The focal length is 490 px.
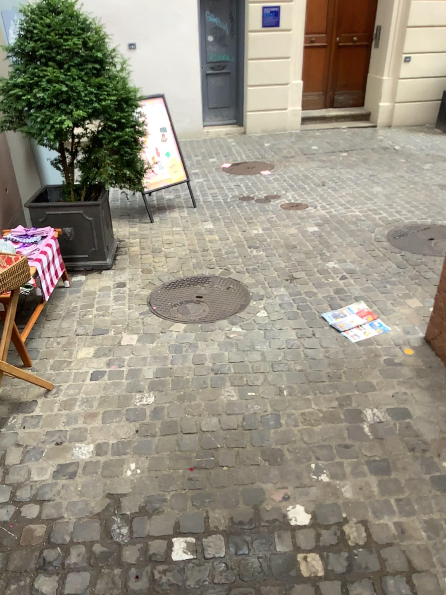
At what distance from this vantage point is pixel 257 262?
391 cm

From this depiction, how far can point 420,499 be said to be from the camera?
76.6 inches

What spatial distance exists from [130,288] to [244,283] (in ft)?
2.72

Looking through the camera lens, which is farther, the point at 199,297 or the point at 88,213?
the point at 88,213

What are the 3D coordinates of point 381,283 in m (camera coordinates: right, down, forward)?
(1.13, -0.05, 3.51)

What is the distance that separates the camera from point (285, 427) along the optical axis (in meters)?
2.31

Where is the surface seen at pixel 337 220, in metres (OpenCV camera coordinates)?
(1.09, -0.67, 4.68)

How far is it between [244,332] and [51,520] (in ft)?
4.93

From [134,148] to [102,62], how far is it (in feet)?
2.02

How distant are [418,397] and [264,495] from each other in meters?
0.97

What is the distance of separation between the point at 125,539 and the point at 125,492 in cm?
21

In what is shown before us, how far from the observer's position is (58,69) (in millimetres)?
3291

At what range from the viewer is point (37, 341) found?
2984 millimetres

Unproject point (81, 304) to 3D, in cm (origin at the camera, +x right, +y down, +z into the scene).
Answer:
(-96, 9, 337)

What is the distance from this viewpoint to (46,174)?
4578 mm

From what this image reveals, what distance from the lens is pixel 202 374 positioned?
2664 mm

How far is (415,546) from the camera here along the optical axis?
70.5 inches

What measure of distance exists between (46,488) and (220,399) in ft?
2.92

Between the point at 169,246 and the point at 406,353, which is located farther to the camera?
the point at 169,246

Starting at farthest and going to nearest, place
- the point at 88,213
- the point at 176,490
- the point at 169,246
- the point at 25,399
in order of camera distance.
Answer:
the point at 169,246
the point at 88,213
the point at 25,399
the point at 176,490

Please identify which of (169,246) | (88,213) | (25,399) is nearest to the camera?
(25,399)

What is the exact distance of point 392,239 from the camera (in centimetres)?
423

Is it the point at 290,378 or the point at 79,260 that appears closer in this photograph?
the point at 290,378
